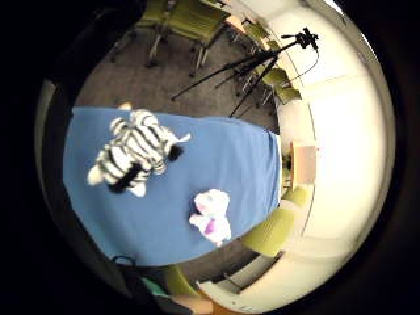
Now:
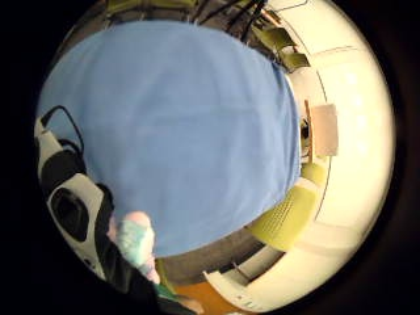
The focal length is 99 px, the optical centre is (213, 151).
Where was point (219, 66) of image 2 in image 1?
[239, 166]
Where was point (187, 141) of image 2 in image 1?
hidden
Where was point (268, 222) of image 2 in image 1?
[255, 237]
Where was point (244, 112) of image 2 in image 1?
[247, 187]
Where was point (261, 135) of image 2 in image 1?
[253, 195]
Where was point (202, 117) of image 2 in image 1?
[230, 196]
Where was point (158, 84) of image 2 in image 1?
[215, 186]
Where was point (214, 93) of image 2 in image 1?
[236, 184]
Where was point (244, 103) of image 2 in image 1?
[247, 182]
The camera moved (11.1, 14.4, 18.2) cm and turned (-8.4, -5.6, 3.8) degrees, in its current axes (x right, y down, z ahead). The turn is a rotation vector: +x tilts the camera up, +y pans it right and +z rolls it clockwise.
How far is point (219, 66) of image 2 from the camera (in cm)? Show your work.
Match in image 1: (239, 166)
Lens distortion: too large to triangulate
Depth by eye ~ 13.8 cm
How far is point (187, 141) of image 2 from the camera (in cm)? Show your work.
Match in image 1: hidden, so can't triangulate
Depth by eye ~ 12.6 cm
